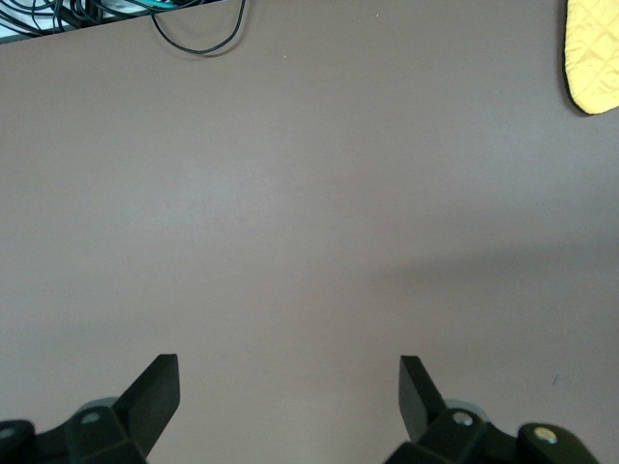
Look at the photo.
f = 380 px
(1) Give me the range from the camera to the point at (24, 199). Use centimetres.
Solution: about 64.1cm
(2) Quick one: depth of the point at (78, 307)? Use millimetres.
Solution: about 652mm
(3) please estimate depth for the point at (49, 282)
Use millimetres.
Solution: about 652mm
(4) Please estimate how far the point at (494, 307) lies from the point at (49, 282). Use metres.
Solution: about 0.758m
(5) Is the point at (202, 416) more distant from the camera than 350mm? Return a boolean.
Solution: true
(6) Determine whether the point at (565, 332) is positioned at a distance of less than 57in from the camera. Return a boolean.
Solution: true
